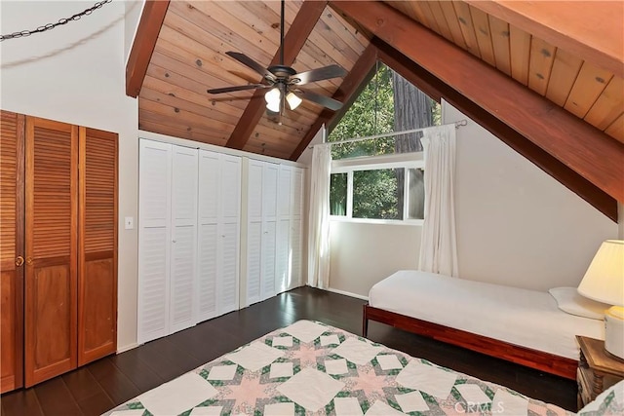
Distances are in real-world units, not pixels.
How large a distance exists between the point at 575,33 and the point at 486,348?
7.77 feet

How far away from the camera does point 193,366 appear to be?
8.05 feet

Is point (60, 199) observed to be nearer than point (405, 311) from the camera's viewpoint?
Yes

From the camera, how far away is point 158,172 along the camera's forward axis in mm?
2930

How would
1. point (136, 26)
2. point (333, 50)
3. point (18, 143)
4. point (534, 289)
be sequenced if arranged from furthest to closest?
point (333, 50) > point (534, 289) > point (136, 26) > point (18, 143)

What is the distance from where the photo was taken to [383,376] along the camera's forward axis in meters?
1.42

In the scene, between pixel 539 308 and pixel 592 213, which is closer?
pixel 539 308

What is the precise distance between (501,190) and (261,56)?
122 inches

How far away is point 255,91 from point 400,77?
2.01 metres

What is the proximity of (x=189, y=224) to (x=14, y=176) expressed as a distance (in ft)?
4.80

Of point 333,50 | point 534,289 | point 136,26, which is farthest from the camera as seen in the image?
point 333,50

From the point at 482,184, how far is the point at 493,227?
1.68ft

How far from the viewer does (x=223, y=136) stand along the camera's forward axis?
393 cm

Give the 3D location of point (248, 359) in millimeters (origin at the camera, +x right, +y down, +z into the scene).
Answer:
(-339, 808, 1527)

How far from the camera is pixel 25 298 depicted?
2102 mm

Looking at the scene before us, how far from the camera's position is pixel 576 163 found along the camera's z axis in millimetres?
1534

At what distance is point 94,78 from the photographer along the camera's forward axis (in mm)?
2473

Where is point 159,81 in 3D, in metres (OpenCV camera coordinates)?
(-1.52, -1.26, 2.86)

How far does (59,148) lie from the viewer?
2232 mm

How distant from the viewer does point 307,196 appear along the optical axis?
494 cm

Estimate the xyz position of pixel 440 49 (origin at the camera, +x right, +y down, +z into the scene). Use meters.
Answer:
(0.93, -1.16, 2.09)

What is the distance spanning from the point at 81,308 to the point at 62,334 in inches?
8.4

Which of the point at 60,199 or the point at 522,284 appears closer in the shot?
the point at 60,199
